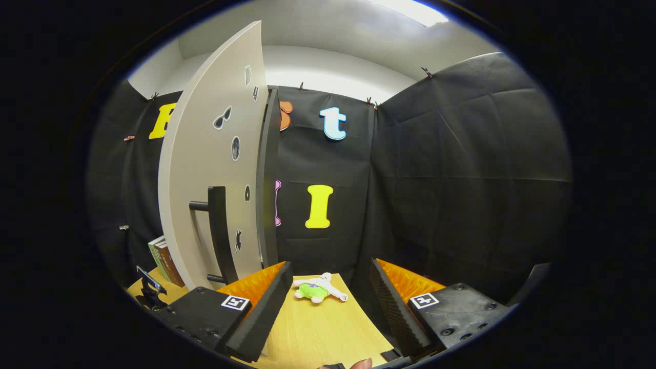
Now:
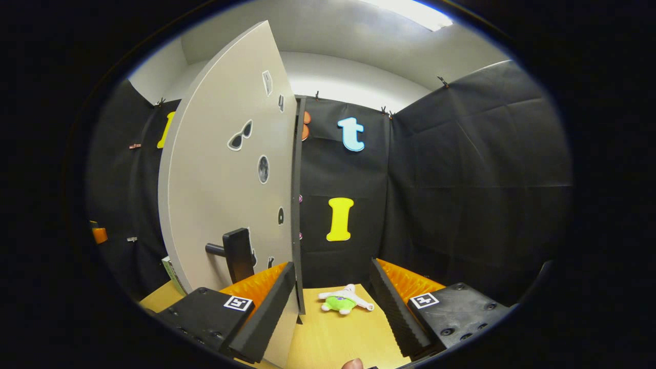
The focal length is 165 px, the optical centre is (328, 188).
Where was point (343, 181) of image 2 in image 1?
[323, 168]
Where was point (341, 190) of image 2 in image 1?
[320, 178]
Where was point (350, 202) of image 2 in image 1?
[330, 189]
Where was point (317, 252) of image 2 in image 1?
[296, 239]
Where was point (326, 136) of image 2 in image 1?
[307, 125]
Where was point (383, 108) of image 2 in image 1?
[369, 99]
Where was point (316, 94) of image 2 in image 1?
[301, 85]
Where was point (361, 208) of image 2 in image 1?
[341, 196]
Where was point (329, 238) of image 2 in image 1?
[307, 225]
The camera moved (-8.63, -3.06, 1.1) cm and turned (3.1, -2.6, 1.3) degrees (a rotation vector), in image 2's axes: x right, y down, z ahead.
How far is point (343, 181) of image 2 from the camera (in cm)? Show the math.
Same point in image 1: (323, 168)
Lens distortion: small
With the camera's turn undone = (323, 168) rotated by (-3.1, 2.6, -1.3) degrees = (330, 177)
Parallax in x = 330 − 343 = -13 px
Pixels from centre = 330 − 328 = 2 px
Depth = (focal length × move right − pixels from centre × move ahead) ÷ parallax = (165 × (-8.63) − 2 × 1.1) ÷ (-13) = (-1423.95 − 2.2) ÷ (-13) = -1426.15 ÷ (-13) = 109.7 cm
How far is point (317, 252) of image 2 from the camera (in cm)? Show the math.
Same point in image 1: (296, 239)
Lens distortion: too large to triangulate
Estimated depth ≈ 101.4 cm
